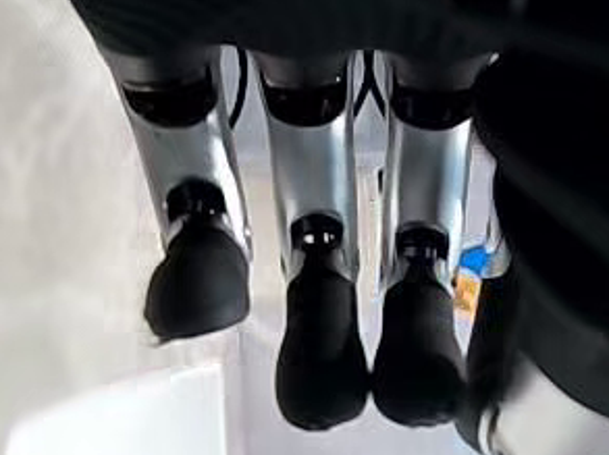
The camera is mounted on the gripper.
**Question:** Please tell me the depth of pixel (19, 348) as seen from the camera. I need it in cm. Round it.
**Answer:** 22 centimeters.

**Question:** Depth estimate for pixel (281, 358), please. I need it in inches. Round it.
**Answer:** 6 inches.

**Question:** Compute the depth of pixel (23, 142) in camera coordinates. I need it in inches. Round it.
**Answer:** 9 inches.

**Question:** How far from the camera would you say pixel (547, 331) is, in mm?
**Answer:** 84 millimeters.

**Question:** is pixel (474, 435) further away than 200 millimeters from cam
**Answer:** No.

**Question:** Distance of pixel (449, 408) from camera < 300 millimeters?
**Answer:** Yes.

